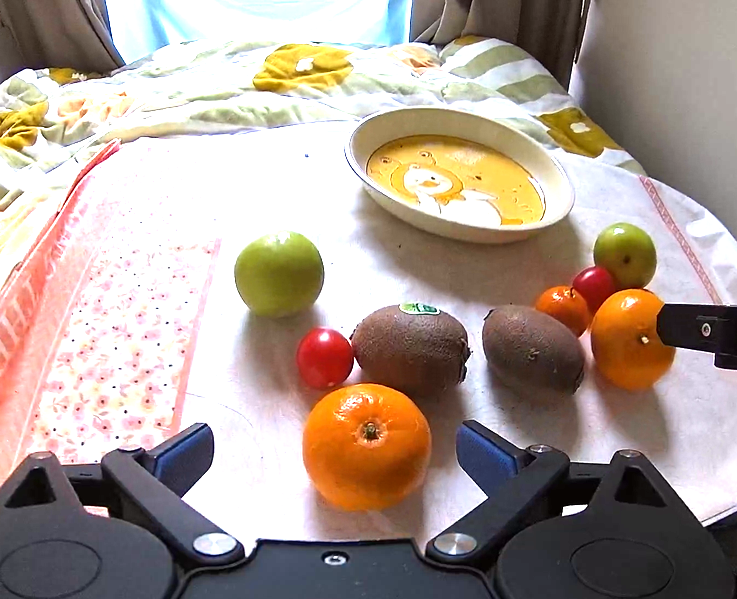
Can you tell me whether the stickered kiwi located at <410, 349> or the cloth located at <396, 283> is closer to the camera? the stickered kiwi
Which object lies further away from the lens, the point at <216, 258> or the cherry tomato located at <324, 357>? the point at <216, 258>
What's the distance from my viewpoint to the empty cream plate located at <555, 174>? 337 millimetres
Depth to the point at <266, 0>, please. 1188 millimetres
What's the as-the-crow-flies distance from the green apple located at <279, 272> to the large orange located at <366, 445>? 109 millimetres
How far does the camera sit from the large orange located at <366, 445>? 156 millimetres
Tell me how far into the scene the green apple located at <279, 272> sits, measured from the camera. 221 millimetres
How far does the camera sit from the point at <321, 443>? 160 millimetres
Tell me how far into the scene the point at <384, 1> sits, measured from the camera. 1231 millimetres
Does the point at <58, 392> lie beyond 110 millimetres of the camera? yes
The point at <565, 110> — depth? 902 millimetres
